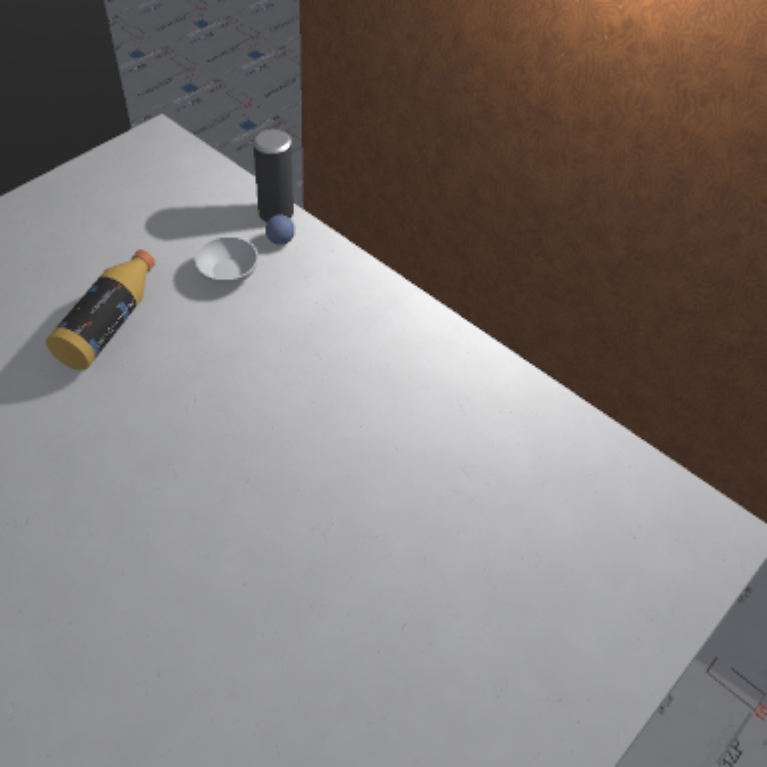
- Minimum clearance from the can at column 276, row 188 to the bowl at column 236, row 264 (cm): 6.9
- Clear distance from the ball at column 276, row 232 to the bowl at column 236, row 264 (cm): 3.2
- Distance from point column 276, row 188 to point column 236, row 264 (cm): 12.2
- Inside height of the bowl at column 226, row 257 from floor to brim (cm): 2.5
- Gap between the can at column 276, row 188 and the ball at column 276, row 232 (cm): 1.2
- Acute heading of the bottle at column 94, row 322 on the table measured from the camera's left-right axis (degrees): 69
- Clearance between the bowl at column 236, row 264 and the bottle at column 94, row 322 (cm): 5.5
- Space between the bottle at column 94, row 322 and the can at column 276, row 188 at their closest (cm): 18.4
